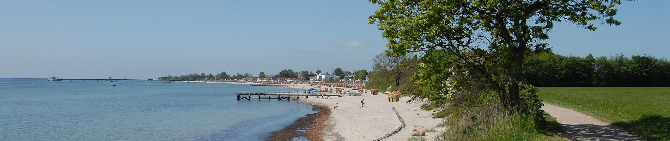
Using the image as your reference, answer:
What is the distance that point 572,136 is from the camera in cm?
1214

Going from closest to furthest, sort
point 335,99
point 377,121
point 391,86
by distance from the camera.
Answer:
point 377,121 → point 335,99 → point 391,86

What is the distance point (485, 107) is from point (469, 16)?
272 centimetres

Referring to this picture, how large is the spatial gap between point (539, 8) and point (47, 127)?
2595 centimetres

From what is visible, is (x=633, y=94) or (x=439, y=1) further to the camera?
(x=633, y=94)

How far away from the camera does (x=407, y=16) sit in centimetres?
1307

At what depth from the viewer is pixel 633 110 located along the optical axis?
648 inches

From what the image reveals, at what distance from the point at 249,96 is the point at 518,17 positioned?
163 feet

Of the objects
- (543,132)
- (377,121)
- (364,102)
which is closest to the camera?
(543,132)

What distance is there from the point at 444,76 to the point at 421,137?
320cm

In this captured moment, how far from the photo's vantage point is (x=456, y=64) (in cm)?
1297

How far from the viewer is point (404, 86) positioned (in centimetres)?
4481

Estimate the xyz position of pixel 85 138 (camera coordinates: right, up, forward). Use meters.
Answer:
(-11.95, -3.23, 21.75)

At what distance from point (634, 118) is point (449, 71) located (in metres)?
6.54

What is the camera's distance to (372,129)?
20031mm

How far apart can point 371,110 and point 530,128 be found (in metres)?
19.2

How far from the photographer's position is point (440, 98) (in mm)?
24172

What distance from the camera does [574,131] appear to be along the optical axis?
1306 cm

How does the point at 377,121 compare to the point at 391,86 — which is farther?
the point at 391,86

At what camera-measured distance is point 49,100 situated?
5397cm

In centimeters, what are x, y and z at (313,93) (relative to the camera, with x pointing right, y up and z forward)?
(-299, -319, 6366)

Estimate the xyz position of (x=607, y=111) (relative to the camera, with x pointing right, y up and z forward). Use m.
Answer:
(10.52, -1.57, 17.52)
